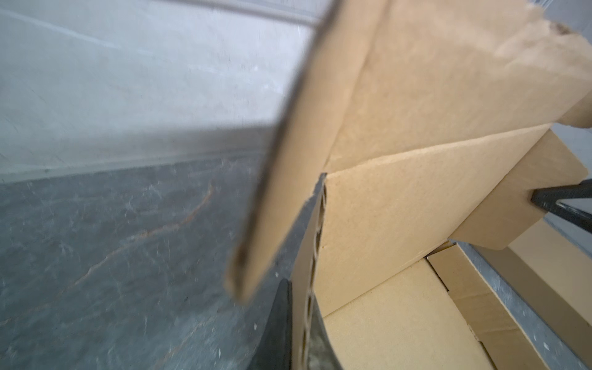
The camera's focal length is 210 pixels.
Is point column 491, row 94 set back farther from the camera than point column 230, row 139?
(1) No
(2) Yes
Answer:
1
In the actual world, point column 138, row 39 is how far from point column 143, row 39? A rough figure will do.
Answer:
5 mm.
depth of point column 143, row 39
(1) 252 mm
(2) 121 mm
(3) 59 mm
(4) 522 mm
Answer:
1
